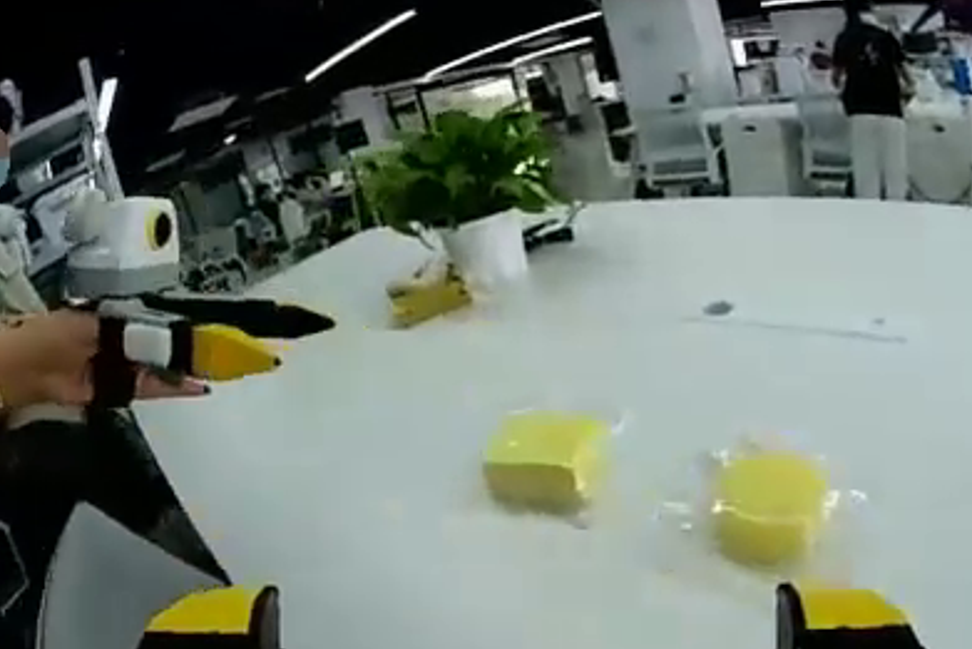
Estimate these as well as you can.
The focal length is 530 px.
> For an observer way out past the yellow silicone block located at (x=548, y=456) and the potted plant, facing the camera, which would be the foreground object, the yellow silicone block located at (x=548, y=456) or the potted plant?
the potted plant
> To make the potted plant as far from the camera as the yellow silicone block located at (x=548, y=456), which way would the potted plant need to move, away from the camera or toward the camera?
toward the camera
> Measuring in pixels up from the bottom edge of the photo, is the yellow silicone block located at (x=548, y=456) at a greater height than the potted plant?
no
